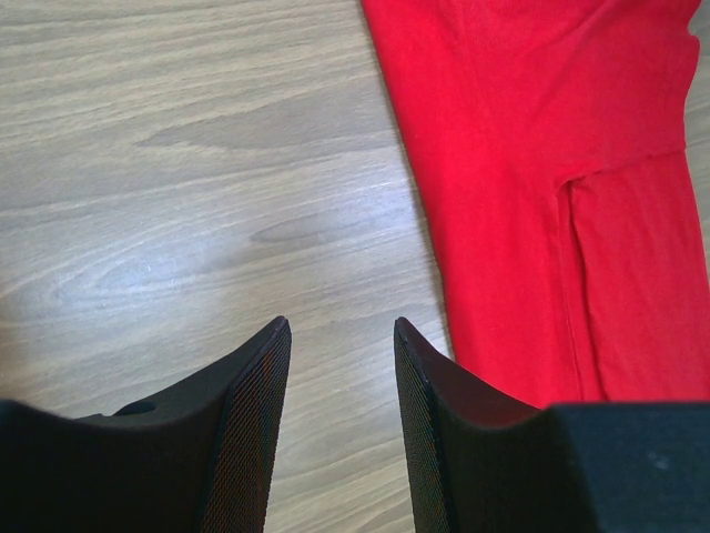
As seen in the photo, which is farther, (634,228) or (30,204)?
(634,228)

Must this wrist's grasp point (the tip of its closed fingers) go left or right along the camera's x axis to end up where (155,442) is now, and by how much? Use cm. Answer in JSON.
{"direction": "left", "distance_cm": 1.7}

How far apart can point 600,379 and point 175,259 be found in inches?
12.94

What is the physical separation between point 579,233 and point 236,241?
25.4 cm

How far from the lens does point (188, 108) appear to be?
26.9 cm

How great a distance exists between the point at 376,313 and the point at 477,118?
156 mm

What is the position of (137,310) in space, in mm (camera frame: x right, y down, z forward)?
(-135, 24, 264)

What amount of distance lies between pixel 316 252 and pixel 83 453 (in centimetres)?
25.0

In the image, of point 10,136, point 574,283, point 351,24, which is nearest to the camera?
point 10,136

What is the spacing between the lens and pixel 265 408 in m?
0.104

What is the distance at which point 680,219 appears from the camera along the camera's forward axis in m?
0.356

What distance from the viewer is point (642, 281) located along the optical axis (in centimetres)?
34.8

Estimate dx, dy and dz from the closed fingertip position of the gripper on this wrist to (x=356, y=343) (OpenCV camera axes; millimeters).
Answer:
(6, 30, 149)

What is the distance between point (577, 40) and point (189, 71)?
0.930ft

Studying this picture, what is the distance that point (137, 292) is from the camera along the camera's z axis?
0.264m

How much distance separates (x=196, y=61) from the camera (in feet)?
0.885

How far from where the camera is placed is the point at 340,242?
0.294 metres

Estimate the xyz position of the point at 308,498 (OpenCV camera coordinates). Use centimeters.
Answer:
(-3.3, 15.3, 29.3)

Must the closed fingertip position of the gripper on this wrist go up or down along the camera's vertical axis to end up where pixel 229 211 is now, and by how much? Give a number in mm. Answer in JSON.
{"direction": "up", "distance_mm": 57}

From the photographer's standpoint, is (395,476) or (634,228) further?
(634,228)

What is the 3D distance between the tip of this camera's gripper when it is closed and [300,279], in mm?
143

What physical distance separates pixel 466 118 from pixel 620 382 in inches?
9.56

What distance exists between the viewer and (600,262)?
1.108 ft

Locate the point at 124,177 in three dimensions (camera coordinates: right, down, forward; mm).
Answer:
(-141, -57, 261)

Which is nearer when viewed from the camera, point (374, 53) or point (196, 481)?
point (196, 481)

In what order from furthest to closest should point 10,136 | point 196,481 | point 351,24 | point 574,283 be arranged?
point 574,283
point 351,24
point 10,136
point 196,481

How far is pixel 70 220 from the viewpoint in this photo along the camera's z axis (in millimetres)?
255
